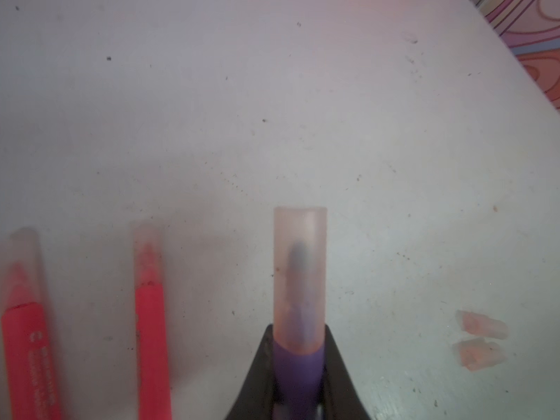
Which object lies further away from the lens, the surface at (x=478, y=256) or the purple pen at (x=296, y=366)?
The surface at (x=478, y=256) is deeper.
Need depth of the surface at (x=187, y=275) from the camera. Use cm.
Somewhere near 16.7 cm.
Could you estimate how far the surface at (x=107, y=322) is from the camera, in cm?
I'd estimate 14.8 cm.
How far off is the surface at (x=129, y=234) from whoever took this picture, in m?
It's about 0.167 m away.
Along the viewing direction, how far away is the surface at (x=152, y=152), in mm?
192 mm, roughly.
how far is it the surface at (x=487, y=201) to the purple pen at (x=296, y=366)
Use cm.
~32.5 cm
